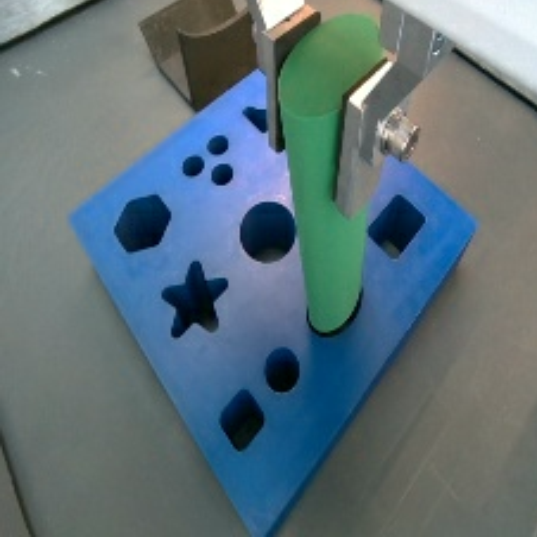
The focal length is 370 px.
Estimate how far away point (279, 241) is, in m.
0.329
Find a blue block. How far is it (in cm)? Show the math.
Position in the image: (212, 295)
Opposite edges: (100, 190), (376, 380)
Span in pixels = √((376 − 100)² + (380 − 190)²) = 335 px
Real span ≈ 24.2 cm
Depth = focal length × real span ÷ span in pixels = 370 × 24.2 ÷ 335 = 26.7 cm
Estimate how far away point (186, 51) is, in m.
0.374
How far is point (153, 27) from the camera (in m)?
0.437
